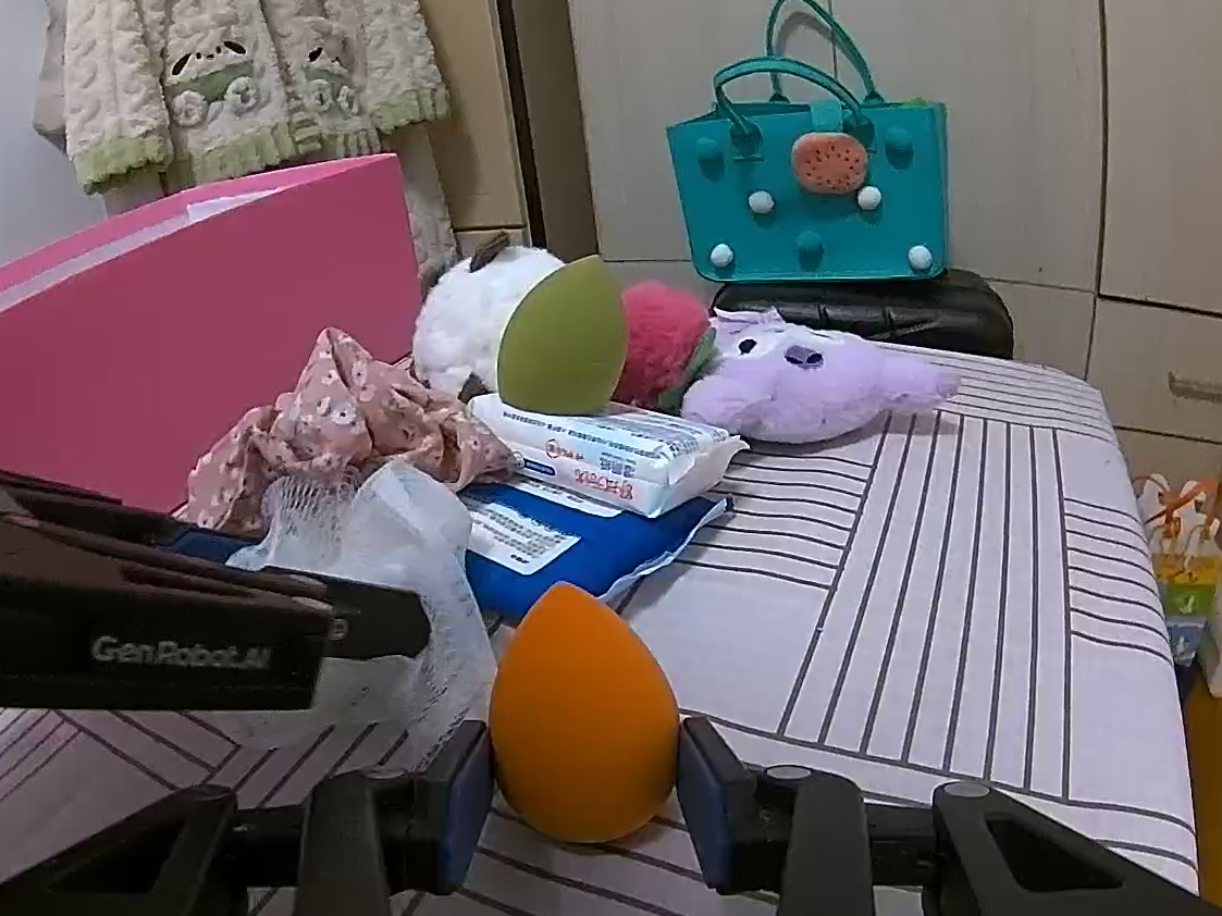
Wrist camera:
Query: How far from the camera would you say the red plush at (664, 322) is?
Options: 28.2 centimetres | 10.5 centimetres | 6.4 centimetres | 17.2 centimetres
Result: 28.2 centimetres
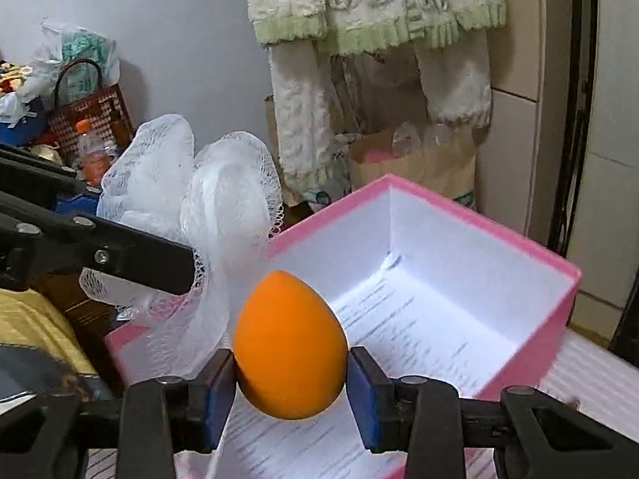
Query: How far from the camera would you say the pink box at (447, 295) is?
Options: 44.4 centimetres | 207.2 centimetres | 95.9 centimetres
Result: 44.4 centimetres
